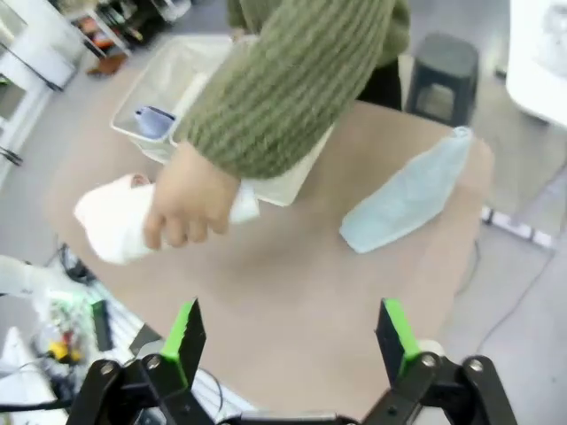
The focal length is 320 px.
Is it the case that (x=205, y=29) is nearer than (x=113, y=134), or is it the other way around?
(x=113, y=134)

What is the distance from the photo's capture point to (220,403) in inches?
25.20

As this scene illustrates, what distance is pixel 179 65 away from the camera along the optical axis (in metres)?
0.730

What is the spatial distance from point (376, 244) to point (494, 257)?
106.2cm

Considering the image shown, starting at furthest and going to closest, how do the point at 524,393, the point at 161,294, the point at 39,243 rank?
1. the point at 39,243
2. the point at 524,393
3. the point at 161,294

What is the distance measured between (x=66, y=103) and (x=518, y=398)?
14.796ft

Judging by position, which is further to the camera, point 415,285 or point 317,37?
point 415,285

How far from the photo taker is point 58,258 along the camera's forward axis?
3.086ft

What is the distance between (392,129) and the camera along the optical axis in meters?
0.564

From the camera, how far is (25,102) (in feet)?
9.408

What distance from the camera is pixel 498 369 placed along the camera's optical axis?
1.040 meters

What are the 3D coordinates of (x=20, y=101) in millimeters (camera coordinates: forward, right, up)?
(2808, -3260, 1459)

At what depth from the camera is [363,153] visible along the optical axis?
22.33 inches

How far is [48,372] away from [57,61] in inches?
150.75

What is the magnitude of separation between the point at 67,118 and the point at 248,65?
136.69 inches

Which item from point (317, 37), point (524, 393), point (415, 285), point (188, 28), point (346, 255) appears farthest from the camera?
point (188, 28)

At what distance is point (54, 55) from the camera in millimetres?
2851

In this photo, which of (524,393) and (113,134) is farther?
(524,393)

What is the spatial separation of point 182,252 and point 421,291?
17.70 inches

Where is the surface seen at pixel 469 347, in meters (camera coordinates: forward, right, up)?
(1.119, 0.778, -0.538)

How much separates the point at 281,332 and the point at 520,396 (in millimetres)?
1252

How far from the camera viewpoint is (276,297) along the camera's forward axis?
1.745 feet

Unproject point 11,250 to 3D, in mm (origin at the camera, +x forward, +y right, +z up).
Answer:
(2380, -2746, -309)
